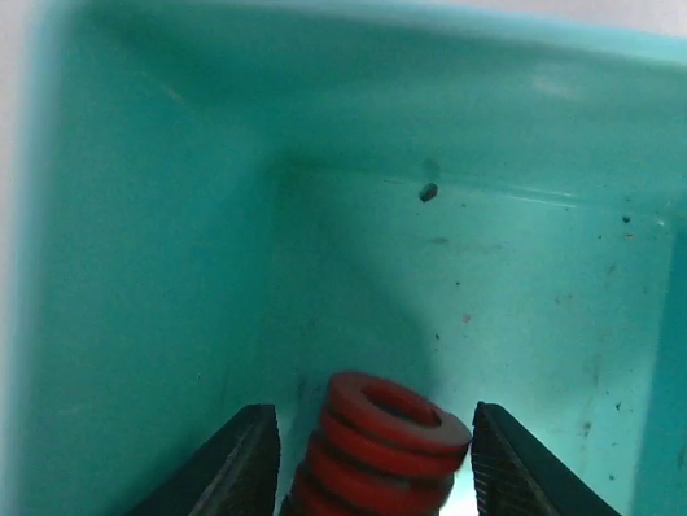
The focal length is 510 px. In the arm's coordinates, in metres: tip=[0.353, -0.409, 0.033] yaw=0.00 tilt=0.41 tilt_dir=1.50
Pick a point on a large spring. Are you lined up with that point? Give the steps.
Large spring: at (375, 476)
Going straight down, the gripper lands at: (370, 438)
Offset right in the picture ≈ 0.001 m
Offset up in the picture ≈ -0.002 m
Picture right, in the arm's axes = (cos(yaw), sin(yaw)) = (cos(0.00), sin(0.00)) = (1.000, 0.000)
Picture up, in the arm's axes = (-sin(yaw), cos(yaw)) = (0.000, 1.000)
Move = offset right * picture right + offset up * picture up = 0.001 * (1.000, 0.000) + (-0.002) * (0.000, 1.000) = (0.001, -0.002) m
Target = tip + move = (0.353, -0.409) + (0.001, -0.002) = (0.354, -0.411) m
Distance to move = sqrt(0.001^2 + (-0.002)^2) = 0.002 m
Lined up (within 0.02 m)? 0.002 < 0.02, so yes
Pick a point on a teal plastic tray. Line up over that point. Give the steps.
Teal plastic tray: at (611, 331)
Going straight down, the gripper lands at: (370, 438)
Offset right in the picture ≈ 0.055 m
Offset up in the picture ≈ 0.015 m
Picture right, in the arm's axes = (cos(yaw), sin(yaw)) = (cos(0.00), sin(0.00)) = (1.000, 0.000)
Picture up, in the arm's axes = (-sin(yaw), cos(yaw)) = (0.000, 1.000)
Move = offset right * picture right + offset up * picture up = 0.055 * (1.000, 0.000) + 0.015 * (0.000, 1.000) = (0.055, 0.015) m
Target = tip + move = (0.353, -0.409) + (0.055, 0.015) = (0.408, -0.394) m
Distance to move = sqrt(0.055^2 + 0.015^2) = 0.057 m
Lined up to begin with (within 0.02 m)? 0.057 >= 0.02, so no
